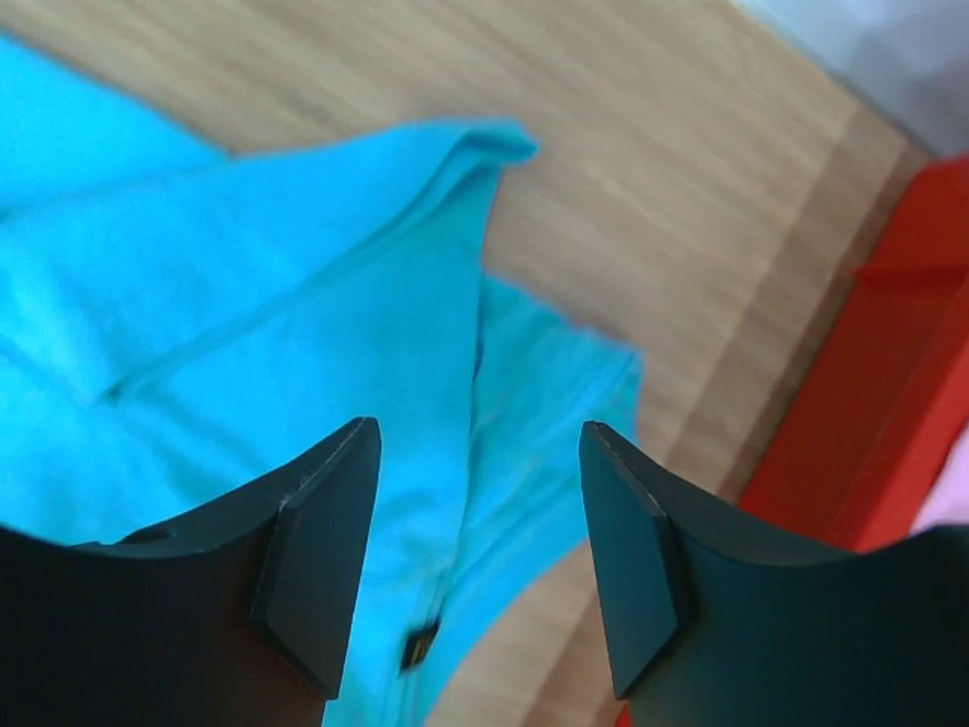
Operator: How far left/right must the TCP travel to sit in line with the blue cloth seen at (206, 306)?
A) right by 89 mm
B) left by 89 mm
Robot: B) left by 89 mm
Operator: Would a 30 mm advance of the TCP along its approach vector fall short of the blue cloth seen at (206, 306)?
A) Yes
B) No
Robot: A) Yes
